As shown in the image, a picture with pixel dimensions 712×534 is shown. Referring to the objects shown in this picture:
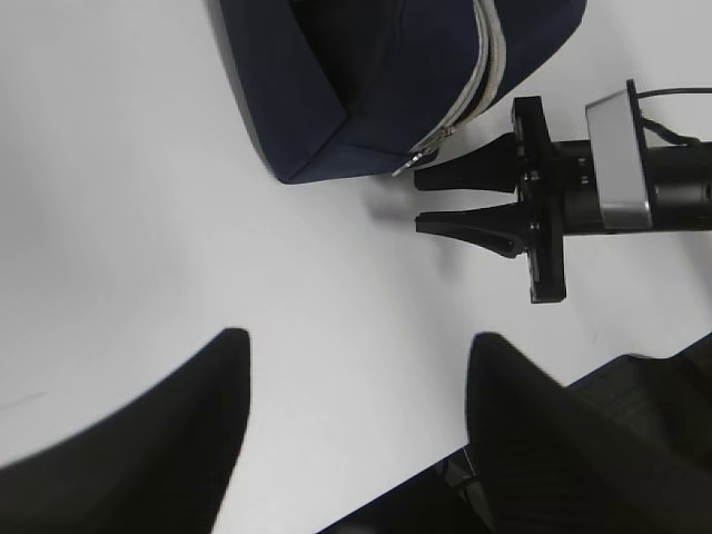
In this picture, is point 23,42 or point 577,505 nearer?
point 577,505

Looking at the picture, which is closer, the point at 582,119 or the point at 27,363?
the point at 27,363

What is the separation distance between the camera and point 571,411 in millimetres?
86

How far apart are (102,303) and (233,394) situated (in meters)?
0.30

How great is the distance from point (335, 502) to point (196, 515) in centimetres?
33.5

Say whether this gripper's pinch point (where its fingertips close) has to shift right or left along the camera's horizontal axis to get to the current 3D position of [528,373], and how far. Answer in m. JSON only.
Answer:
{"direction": "right", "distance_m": 0.029}

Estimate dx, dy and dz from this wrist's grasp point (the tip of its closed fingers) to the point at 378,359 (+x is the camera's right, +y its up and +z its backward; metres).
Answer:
(0.015, -0.053, -0.300)

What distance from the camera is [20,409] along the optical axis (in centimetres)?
33.9

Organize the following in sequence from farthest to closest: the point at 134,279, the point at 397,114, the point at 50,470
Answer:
the point at 134,279 → the point at 397,114 → the point at 50,470

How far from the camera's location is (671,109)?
579 millimetres

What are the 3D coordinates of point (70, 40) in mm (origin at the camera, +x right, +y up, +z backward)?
(-204, 149, -396)

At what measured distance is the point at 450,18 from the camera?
23.0cm

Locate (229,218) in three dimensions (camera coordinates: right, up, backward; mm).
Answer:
(-94, 23, -406)

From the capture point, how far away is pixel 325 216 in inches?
16.96

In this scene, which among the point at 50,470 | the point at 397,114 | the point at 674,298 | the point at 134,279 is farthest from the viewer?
the point at 674,298

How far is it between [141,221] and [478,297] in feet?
0.89

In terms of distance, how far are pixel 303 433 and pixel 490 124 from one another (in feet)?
1.03

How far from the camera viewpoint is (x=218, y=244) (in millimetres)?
399

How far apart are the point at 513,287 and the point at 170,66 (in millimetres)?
329

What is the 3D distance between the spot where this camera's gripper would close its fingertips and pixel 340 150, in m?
0.20

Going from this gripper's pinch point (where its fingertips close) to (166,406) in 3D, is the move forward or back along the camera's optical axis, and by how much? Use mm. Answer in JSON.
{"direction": "back", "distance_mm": 38}

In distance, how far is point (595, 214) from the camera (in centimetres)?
31.0

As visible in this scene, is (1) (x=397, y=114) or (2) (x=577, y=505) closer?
(2) (x=577, y=505)

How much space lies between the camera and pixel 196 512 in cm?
8.4

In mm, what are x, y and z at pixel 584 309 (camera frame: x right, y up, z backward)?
(204, -54, -491)

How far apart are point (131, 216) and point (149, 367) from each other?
105 millimetres

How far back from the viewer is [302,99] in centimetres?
31.1
